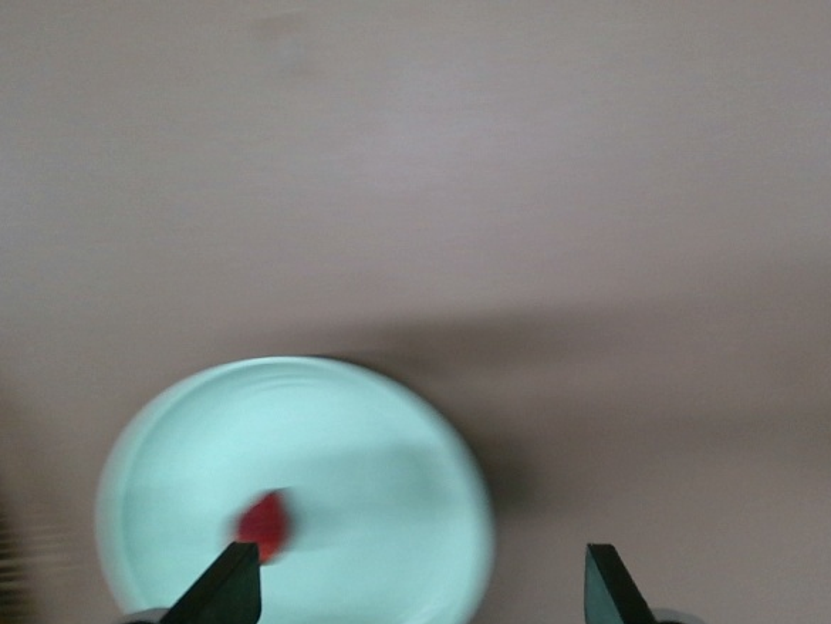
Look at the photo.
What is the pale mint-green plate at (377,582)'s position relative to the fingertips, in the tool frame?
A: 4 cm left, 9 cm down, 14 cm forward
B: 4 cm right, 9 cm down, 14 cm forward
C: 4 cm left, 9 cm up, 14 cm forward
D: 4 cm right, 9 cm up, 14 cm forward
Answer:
A
